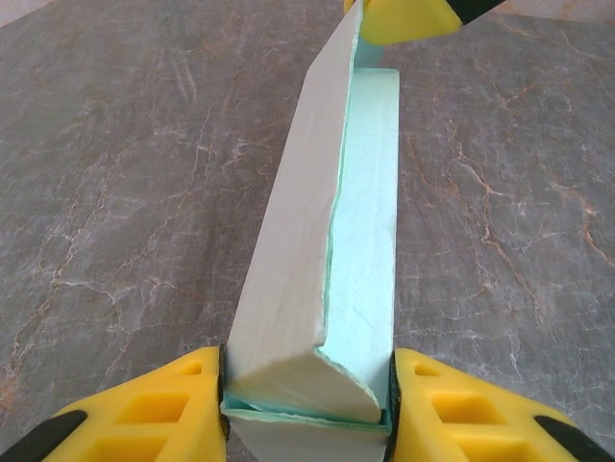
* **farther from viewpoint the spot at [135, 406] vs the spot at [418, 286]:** The spot at [418, 286]
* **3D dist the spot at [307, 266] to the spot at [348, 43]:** 97mm
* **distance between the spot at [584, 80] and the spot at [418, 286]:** 310mm
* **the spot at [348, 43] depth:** 139mm
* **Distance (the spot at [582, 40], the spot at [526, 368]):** 414mm
